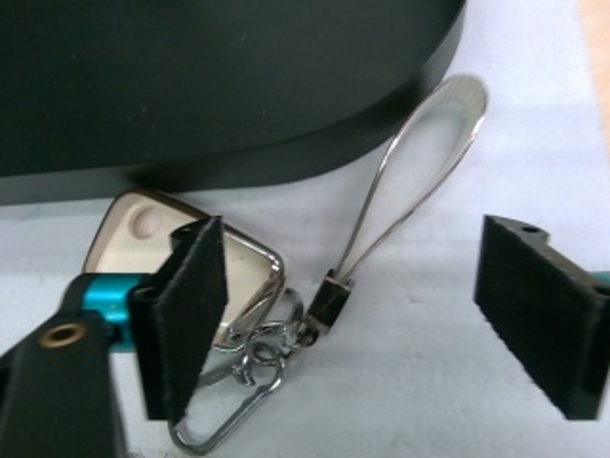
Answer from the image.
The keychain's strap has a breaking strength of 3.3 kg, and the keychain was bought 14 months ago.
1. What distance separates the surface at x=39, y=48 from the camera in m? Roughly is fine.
0.19
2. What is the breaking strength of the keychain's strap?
The strap's breaking strength is 3.3 kg.
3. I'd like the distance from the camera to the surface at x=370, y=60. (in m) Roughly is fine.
0.15
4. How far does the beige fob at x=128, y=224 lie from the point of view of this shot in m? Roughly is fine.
0.14
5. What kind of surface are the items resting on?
A pale, whitish flat surface
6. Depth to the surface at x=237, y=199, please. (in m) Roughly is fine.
0.15
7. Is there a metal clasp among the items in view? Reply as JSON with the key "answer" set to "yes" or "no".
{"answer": "yes"}
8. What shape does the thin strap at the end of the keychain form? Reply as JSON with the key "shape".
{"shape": "loop"}
